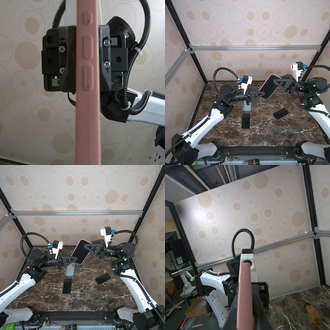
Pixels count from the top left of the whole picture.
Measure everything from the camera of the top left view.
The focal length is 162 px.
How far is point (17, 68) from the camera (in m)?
0.68
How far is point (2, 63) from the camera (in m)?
0.68
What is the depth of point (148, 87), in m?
0.71
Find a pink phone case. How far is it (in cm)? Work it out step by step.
Pixel: (87, 98)
Edge pixels: (76, 103), (99, 103)
Apparent size = 99 − 76 = 23 px
Real size ≈ 1.0 cm
Depth = focal length × real size ÷ apparent size = 162 × 1.0 ÷ 23 = 7.0 cm
